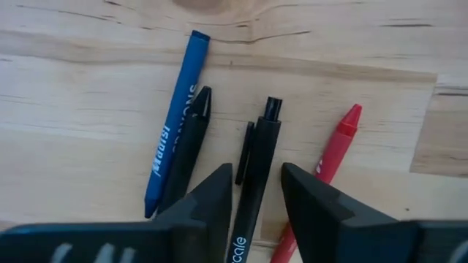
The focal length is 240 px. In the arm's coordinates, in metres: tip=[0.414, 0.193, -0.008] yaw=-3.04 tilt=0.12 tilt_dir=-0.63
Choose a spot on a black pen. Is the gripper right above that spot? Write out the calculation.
Black pen: pixel (257, 175)
Going straight down, the gripper lands at: (261, 172)
Error right in the image ≈ -0.002 m
Error up in the image ≈ 0.002 m
Image right, in the arm's axes = (cos(yaw), sin(yaw)) = (cos(-3.04), sin(-3.04)) = (-0.995, -0.101)
Image up, in the arm's axes = (-sin(yaw), cos(yaw)) = (0.101, -0.995)
Move = error right × image right + error up × image up = -0.002 × (-0.995, -0.101) + 0.002 × (0.101, -0.995) = (0.002, -0.002) m
Goal = tip + move = (0.414, 0.193) + (0.002, -0.002) = (0.416, 0.191) m
Length of the move = √(0.002² + (-0.002)²) = 0.003 m
Lined up (within 0.02 m)? 0.003 < 0.02, so yes
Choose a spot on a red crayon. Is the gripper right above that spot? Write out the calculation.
Red crayon: pixel (329, 172)
Going straight down, the gripper lands at: (261, 172)
Error right in the image ≈ 0.029 m
Error up in the image ≈ 0.004 m
Image right, in the arm's axes = (cos(yaw), sin(yaw)) = (cos(-3.04), sin(-3.04)) = (-0.995, -0.101)
Image up, in the arm's axes = (-sin(yaw), cos(yaw)) = (0.101, -0.995)
Move = error right × image right + error up × image up = 0.029 × (-0.995, -0.101) + 0.004 × (0.101, -0.995) = (-0.028, -0.007) m
Goal = tip + move = (0.414, 0.193) + (-0.028, -0.007) = (0.386, 0.186) m
Length of the move = √((-0.028)² + (-0.007)²) = 0.029 m
Lined up (within 0.02 m)? 0.029 ≥ 0.02, so no
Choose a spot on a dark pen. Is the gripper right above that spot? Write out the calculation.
Dark pen: pixel (190, 146)
Going straight down, the gripper lands at: (261, 172)
Error right in the image ≈ -0.030 m
Error up in the image ≈ 0.015 m
Image right, in the arm's axes = (cos(yaw), sin(yaw)) = (cos(-3.04), sin(-3.04)) = (-0.995, -0.101)
Image up, in the arm's axes = (-sin(yaw), cos(yaw)) = (0.101, -0.995)
Move = error right × image right + error up × image up = -0.030 × (-0.995, -0.101) + 0.015 × (0.101, -0.995) = (0.031, -0.012) m
Goal = tip + move = (0.414, 0.193) + (0.031, -0.012) = (0.445, 0.181) m
Length of the move = √(0.031² + (-0.012)²) = 0.033 m
Lined up (within 0.02 m)? 0.033 ≥ 0.02, so no
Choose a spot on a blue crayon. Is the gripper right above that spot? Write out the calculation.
Blue crayon: pixel (167, 140)
Going straight down, the gripper lands at: (261, 172)
Error right in the image ≈ -0.039 m
Error up in the image ≈ 0.018 m
Image right, in the arm's axes = (cos(yaw), sin(yaw)) = (cos(-3.04), sin(-3.04)) = (-0.995, -0.101)
Image up, in the arm's axes = (-sin(yaw), cos(yaw)) = (0.101, -0.995)
Move = error right × image right + error up × image up = -0.039 × (-0.995, -0.101) + 0.018 × (0.101, -0.995) = (0.041, -0.014) m
Goal = tip + move = (0.414, 0.193) + (0.041, -0.014) = (0.455, 0.179) m
Length of the move = √(0.041² + (-0.014)²) = 0.043 m
Lined up (within 0.02 m)? 0.043 ≥ 0.02, so no
